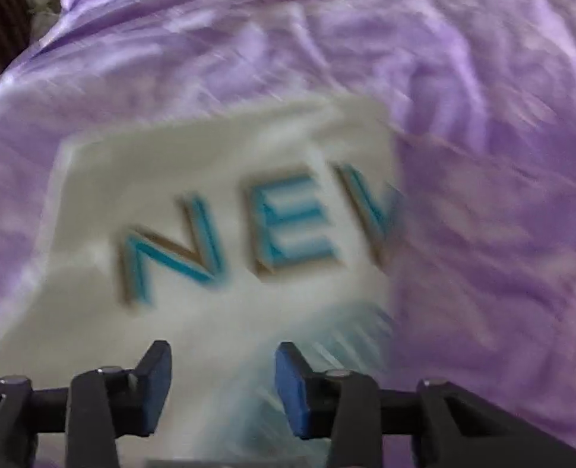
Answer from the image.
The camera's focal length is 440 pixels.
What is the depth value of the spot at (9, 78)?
0.498 meters.
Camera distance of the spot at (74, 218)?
0.299 meters.
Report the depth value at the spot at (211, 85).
0.442 meters.
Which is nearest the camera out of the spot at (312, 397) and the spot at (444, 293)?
The spot at (312, 397).
